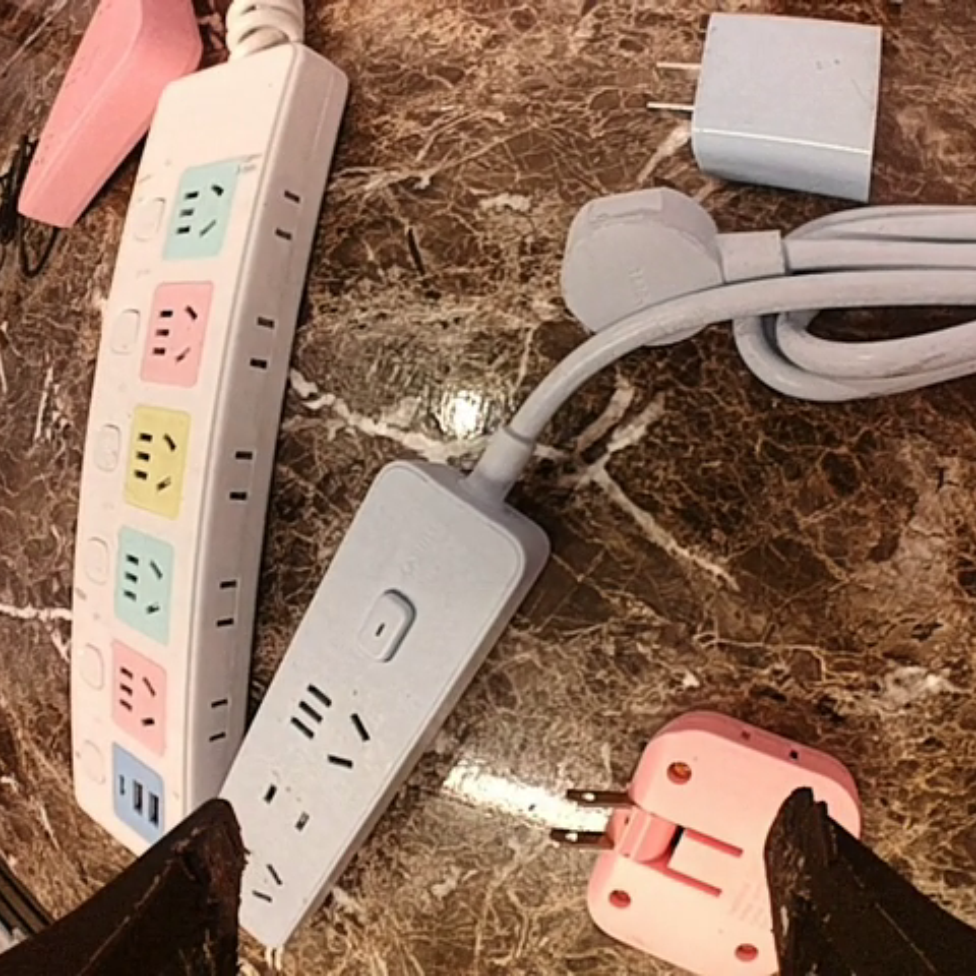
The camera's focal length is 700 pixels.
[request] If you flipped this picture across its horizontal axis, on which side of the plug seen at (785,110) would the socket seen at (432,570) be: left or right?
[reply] left
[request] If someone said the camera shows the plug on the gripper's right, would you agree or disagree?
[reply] agree
